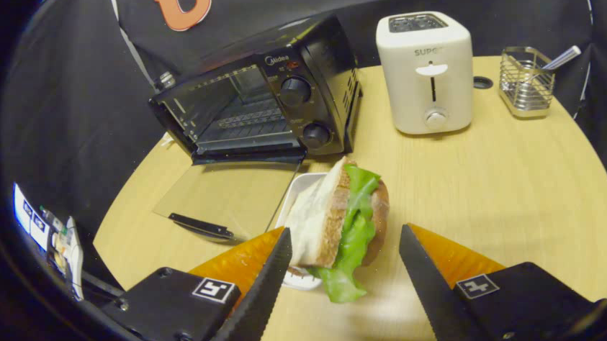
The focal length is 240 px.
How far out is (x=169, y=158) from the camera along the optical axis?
61.6cm

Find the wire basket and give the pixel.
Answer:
(525, 81)

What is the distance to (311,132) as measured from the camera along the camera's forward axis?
0.986 ft

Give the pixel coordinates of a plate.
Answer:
(297, 185)

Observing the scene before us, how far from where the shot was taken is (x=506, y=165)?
214 millimetres

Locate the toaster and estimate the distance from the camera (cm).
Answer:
(424, 71), 22.3 cm

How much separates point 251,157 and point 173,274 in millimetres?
324

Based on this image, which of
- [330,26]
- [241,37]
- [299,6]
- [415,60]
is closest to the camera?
[415,60]

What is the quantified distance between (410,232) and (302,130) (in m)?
0.224

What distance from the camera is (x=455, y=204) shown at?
0.222m

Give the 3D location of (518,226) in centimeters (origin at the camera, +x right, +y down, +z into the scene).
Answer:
(22.3, 8.3, 16.1)

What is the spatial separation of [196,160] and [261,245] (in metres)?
0.382

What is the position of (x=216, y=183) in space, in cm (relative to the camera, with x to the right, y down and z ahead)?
(-17.1, 3.2, 43.2)

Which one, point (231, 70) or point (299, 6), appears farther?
point (299, 6)

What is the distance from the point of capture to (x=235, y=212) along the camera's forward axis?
358mm

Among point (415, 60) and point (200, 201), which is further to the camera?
point (200, 201)

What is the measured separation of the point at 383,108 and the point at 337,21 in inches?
8.31

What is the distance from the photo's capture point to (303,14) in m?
0.530

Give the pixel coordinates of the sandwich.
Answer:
(340, 221)

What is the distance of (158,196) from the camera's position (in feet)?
1.627

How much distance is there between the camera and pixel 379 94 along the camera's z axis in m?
0.438

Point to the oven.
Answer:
[263,100]

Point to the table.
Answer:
[519,200]
